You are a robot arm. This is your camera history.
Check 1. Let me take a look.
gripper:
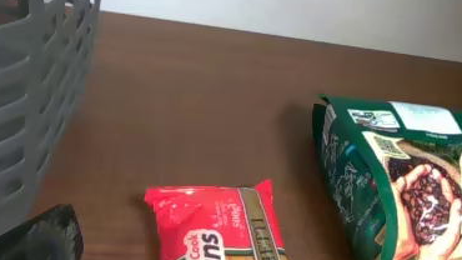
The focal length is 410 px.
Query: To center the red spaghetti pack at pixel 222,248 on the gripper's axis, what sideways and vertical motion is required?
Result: 0.036 m to the left and 0.126 m down in the end effector's frame.
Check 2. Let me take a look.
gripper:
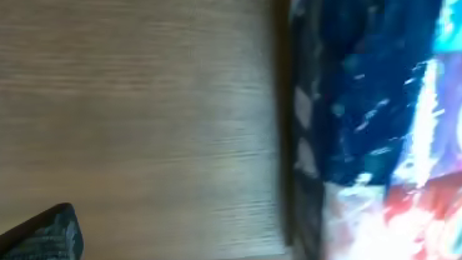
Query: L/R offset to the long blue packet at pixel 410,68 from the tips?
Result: Roughly 0.040 m to the right.
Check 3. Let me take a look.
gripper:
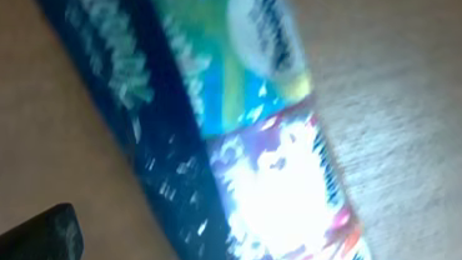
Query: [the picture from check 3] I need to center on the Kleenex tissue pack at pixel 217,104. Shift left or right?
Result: Should be left.
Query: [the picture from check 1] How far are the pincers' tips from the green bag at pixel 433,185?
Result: roughly 0.235 m
